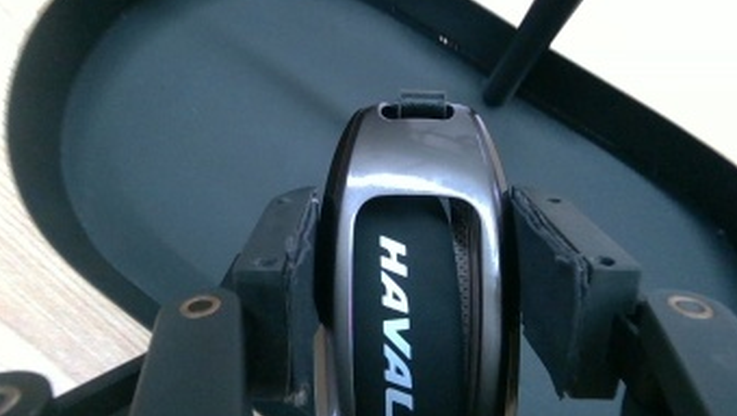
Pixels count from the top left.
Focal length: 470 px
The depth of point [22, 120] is 164 mm.
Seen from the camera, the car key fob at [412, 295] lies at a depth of 87 mm.
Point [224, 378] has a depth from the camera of 55 mm.
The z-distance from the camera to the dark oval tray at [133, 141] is 186 mm.
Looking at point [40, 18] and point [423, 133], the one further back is point [40, 18].
